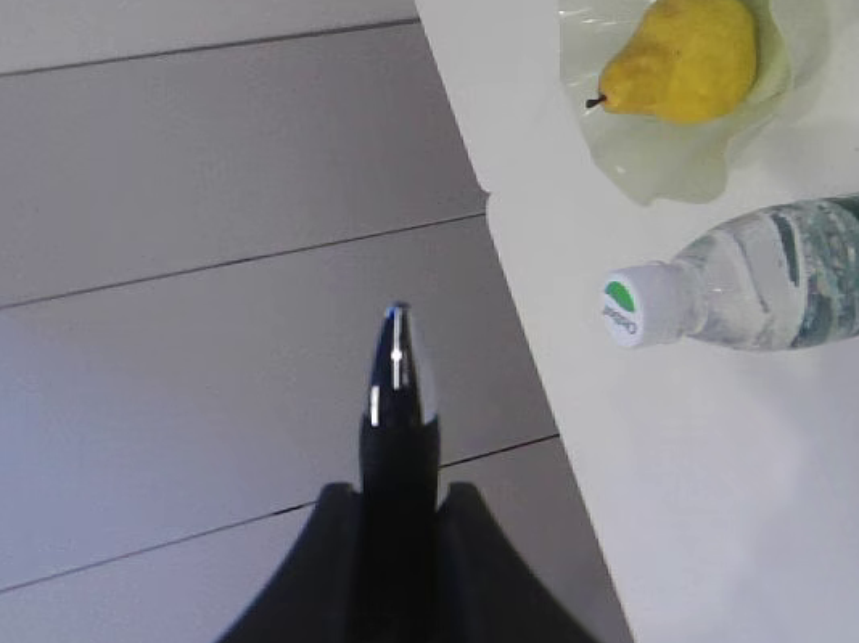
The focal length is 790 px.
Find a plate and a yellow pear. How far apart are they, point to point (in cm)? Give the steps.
Plate: at (660, 155), depth: about 49.7 cm
Yellow pear: at (681, 53), depth: about 43.3 cm
Difference across the image: about 4.1 cm
Depth difference = 49.7 - 43.3 = 6.4 cm
Total distance = sqrt(difference across the image^2 + depth difference^2) = sqrt(4.1^2 + 6.4^2) = 7.6 cm
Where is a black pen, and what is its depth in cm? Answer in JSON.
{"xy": [399, 389], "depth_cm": 10.7}
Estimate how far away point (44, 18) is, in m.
1.349
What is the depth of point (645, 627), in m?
0.763
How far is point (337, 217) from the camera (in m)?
1.410
